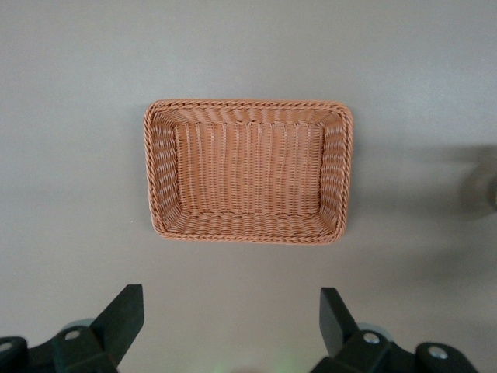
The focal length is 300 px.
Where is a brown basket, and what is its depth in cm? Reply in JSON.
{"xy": [242, 170], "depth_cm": 57.2}
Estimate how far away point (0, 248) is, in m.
0.639
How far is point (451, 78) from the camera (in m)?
0.520
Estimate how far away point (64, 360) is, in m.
0.093
